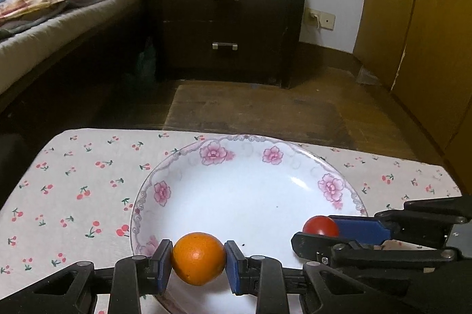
1. Reading this image like a line of English text, which would you reach first, the wall socket at pixel (311, 17) or the small round orange fruit at pixel (197, 259)?
the small round orange fruit
2. Suppose one were moved onto the camera's line of sight to the other, both keeping their distances. Which of the wall socket at pixel (311, 17) or the small round orange fruit at pixel (197, 259) would be blocked?
the wall socket
3. Suppose a depth-based mist overlay is applied to the picture. Which of the small round orange fruit at pixel (197, 259) or the wall socket at pixel (311, 17) would be hidden more by the mist?
the wall socket
4. From the camera's perspective, is 'to the right of the small round orange fruit at pixel (197, 259)' a wrong description of where the wall socket at pixel (311, 17) is?
no
5. If the screen darkens row by row starting at the bottom, which of the wall socket at pixel (311, 17) or the small round orange fruit at pixel (197, 259) goes dark first?
the small round orange fruit
